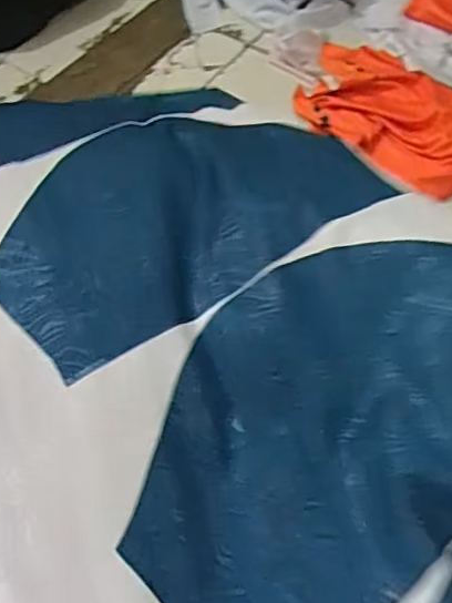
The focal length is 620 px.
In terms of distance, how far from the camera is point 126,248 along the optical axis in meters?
0.620

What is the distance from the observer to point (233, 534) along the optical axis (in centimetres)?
50.2

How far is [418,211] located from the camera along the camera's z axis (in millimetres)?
622

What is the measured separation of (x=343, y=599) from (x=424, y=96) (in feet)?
2.401

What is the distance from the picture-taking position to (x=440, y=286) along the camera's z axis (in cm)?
56.8

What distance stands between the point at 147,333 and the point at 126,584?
203 mm

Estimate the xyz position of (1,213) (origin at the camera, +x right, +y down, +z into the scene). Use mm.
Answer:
(-232, -91, 620)

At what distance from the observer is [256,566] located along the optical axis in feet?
1.612

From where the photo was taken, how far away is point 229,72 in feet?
3.329

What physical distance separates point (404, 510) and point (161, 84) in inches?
30.51

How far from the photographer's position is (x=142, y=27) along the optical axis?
1.091 m

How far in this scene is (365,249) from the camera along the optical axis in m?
0.600

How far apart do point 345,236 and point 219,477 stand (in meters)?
0.251

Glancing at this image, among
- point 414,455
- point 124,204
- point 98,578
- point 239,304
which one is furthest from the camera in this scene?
point 124,204

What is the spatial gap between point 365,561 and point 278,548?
0.063 m

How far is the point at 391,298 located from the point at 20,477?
354 mm

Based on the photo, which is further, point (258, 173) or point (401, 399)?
point (258, 173)

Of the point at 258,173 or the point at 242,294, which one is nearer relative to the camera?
the point at 242,294

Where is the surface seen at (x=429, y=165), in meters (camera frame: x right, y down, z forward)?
(0.280, -0.190, 0.899)

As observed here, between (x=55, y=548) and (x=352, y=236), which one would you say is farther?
(x=352, y=236)

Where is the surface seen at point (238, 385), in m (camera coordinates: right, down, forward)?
(0.010, 0.073, 0.562)

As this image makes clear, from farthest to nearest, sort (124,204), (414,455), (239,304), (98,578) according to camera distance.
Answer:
(124,204) → (239,304) → (414,455) → (98,578)

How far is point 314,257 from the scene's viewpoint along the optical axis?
60.6cm
